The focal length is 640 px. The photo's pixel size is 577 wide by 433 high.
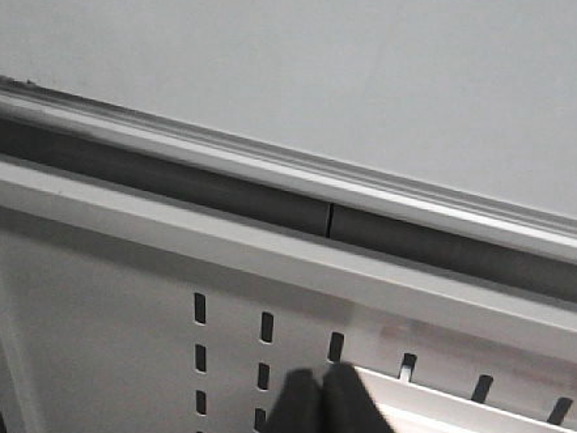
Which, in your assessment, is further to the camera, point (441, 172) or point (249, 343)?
point (249, 343)

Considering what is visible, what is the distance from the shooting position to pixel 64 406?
0.474 metres

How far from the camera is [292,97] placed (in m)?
0.284

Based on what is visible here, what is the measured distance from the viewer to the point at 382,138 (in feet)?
0.920

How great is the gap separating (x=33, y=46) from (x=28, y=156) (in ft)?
0.221

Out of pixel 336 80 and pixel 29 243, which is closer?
pixel 336 80

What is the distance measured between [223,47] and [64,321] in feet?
0.737

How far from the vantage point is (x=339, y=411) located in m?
0.093

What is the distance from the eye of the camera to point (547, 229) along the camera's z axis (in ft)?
0.871

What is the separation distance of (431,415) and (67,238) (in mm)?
231

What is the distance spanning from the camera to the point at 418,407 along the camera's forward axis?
1.188 feet

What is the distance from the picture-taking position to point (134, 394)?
443mm

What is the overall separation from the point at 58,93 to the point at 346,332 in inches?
7.42

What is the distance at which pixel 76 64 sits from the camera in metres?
0.306

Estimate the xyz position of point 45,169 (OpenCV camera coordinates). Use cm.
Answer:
(-12.8, -2.5, 35.0)

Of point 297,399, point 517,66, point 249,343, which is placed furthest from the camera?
point 249,343

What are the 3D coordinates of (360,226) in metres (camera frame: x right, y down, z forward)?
(0.035, 0.005, 0.308)

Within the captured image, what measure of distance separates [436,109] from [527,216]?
60 mm

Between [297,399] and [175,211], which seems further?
[175,211]

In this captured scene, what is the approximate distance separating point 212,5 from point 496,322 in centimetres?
19.0

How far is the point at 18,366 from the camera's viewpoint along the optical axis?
45.8cm

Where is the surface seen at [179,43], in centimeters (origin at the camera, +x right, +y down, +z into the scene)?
(-4.7, -7.5, 28.6)

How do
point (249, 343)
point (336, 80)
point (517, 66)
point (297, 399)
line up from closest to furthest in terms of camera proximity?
point (297, 399) < point (517, 66) < point (336, 80) < point (249, 343)
